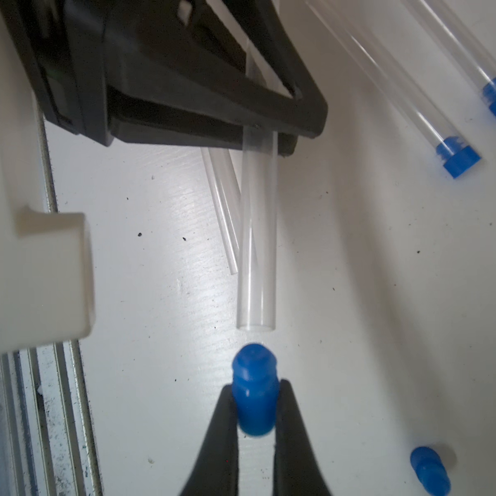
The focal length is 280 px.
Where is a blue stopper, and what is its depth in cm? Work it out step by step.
Pixel: (256, 385)
Opposite edges: (232, 389), (279, 389)
Apparent span = 279 − 232 = 47 px
Physical span ≈ 1.4 cm
Depth = focal length × physical span / apparent span = 280 × 1.4 / 47 = 8.3 cm
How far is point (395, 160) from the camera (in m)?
0.177
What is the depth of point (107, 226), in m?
0.230
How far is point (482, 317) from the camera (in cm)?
16.1
